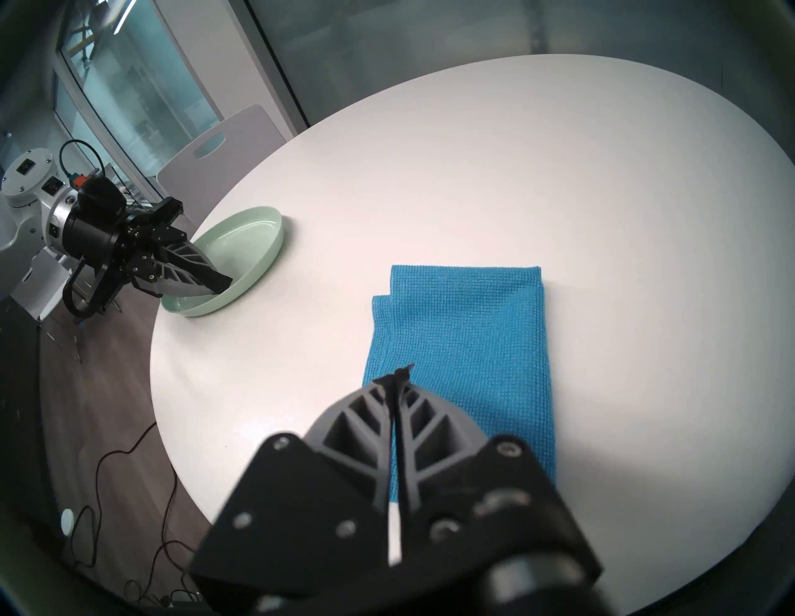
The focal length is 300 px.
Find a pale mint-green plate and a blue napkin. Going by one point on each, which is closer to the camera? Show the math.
Pale mint-green plate: pixel (244, 242), depth ≈ 40.0 cm
Blue napkin: pixel (470, 330), depth ≈ 19.7 cm
Comparison: 19.7 < 40.0
Closer: blue napkin
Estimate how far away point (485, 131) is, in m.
0.39
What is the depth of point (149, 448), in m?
1.19
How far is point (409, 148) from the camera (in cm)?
42.4
